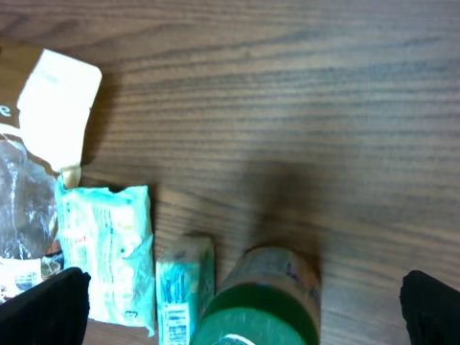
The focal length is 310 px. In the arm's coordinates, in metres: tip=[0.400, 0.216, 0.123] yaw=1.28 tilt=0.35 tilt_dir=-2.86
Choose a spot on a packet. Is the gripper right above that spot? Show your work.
Packet: pixel (22, 89)
Where the gripper would land: (289, 196)
Offset right in the image ≈ -0.176 m
Offset up in the image ≈ 0.073 m
Image right, in the arm's axes = (cos(yaw), sin(yaw)) = (cos(1.28), sin(1.28)) = (0.287, 0.958)
Image up, in the arm's axes = (-sin(yaw), cos(yaw)) = (-0.958, 0.287)
Move = offset right × image right + offset up × image up = -0.176 × (0.287, 0.958) + 0.073 × (-0.958, 0.287) = (-0.120, -0.148) m
Goal = tip + move = (0.400, 0.216) + (-0.120, -0.148) = (0.280, 0.068) m
Length of the move = √((-0.120)² + (-0.148)²) = 0.191 m
Lined up (within 0.02 m)? 0.191 ≥ 0.02, so no
